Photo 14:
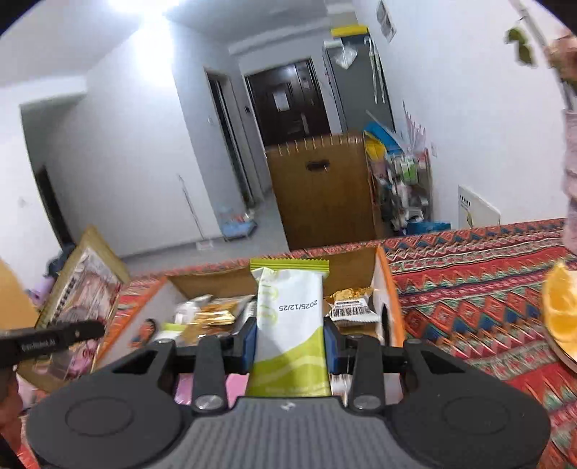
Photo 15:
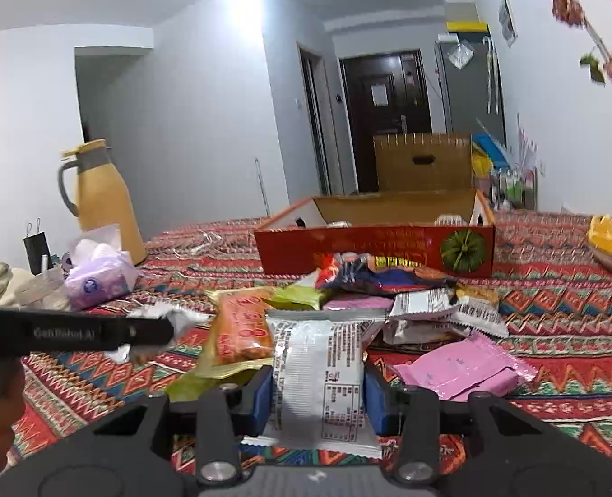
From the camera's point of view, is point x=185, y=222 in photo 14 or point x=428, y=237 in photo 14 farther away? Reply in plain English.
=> Between point x=428, y=237 in photo 14 and point x=185, y=222 in photo 14, the more distant from the lens is point x=185, y=222 in photo 14.
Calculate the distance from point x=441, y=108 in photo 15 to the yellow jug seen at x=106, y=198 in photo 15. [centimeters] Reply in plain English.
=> The segment joining point x=441, y=108 in photo 15 and the yellow jug seen at x=106, y=198 in photo 15 has a length of 462.4 cm.
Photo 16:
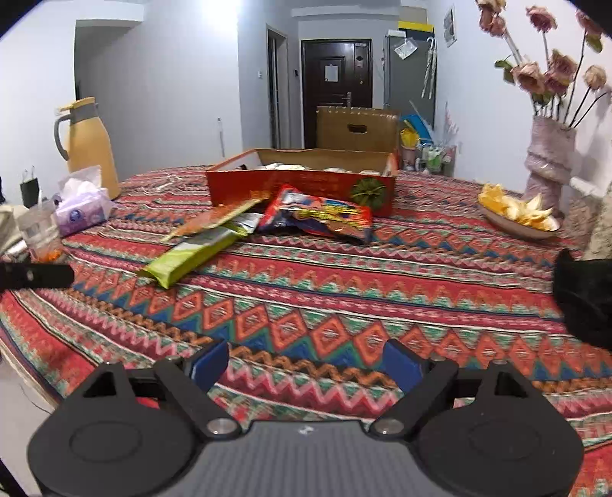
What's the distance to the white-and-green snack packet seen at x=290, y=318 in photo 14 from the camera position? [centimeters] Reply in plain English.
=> Looking through the camera, the white-and-green snack packet seen at x=290, y=318 in photo 14 is about 13.5 cm away.
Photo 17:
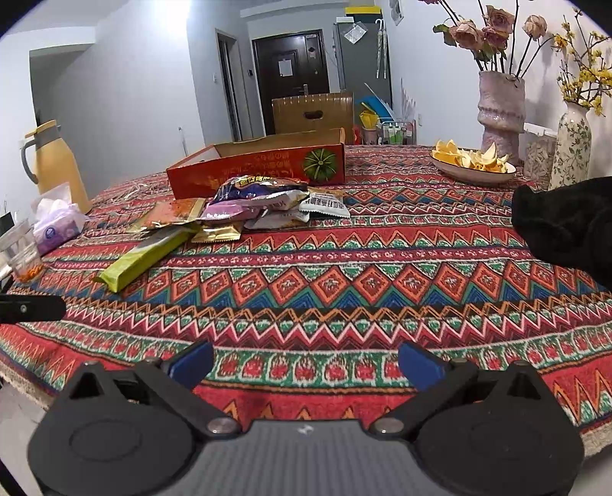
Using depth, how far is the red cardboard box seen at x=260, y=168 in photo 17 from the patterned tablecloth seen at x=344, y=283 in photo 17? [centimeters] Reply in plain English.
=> Going straight from the red cardboard box seen at x=260, y=168 in photo 17 to the patterned tablecloth seen at x=344, y=283 in photo 17 covers 29.8 cm.
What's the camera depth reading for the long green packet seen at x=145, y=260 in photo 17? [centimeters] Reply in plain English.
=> The long green packet seen at x=145, y=260 in photo 17 has a depth from the camera of 29.4 cm.
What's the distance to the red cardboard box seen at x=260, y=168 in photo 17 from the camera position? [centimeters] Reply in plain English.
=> The camera is separated from the red cardboard box seen at x=260, y=168 in photo 17 by 44.7 cm.
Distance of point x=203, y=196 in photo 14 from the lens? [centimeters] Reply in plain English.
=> Along the camera's viewing axis, point x=203, y=196 in photo 14 is 263.3 cm out.
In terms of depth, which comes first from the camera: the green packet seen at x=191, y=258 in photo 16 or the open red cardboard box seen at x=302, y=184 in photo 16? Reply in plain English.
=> Comparing how far the green packet seen at x=191, y=258 in photo 16 and the open red cardboard box seen at x=302, y=184 in photo 16 are from the camera, the nearer is the green packet.
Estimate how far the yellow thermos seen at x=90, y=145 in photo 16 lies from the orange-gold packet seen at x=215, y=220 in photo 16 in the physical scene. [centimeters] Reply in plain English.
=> Between the orange-gold packet seen at x=215, y=220 in photo 16 and the yellow thermos seen at x=90, y=145 in photo 16, the distance is 52.9 cm.
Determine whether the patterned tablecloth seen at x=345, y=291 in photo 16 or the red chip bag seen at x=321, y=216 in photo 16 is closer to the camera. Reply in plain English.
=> Comparing the patterned tablecloth seen at x=345, y=291 in photo 16 and the red chip bag seen at x=321, y=216 in photo 16, the smaller distance from the camera belongs to the patterned tablecloth.
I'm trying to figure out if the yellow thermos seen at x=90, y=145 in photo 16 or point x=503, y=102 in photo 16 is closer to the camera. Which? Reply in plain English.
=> Of the yellow thermos seen at x=90, y=145 in photo 16 and point x=503, y=102 in photo 16, nearest the camera position is the yellow thermos seen at x=90, y=145 in photo 16.
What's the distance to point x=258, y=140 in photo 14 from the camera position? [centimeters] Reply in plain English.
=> Relative to the camera, point x=258, y=140 in photo 14 sits at a depth of 425.9 cm.
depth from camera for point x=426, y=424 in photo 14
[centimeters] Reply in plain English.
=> Along the camera's viewing axis, point x=426, y=424 in photo 14 is 4.4 cm out.
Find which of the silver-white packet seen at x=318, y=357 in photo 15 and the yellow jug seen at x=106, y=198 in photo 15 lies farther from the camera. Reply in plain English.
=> In terms of distance to the camera, between the silver-white packet seen at x=318, y=357 in photo 15 and the yellow jug seen at x=106, y=198 in photo 15 the larger belongs to the yellow jug.
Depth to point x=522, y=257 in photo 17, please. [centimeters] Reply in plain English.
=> Relative to the camera, point x=522, y=257 in photo 17 sits at a depth of 23.9 cm.
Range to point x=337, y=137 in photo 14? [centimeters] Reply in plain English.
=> Point x=337, y=137 in photo 14 has a depth from the camera of 95.1 cm.
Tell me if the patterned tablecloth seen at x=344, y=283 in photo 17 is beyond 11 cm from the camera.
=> Yep.
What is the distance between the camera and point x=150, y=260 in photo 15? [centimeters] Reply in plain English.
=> The picture puts point x=150, y=260 in photo 15 at a depth of 72.2 cm.
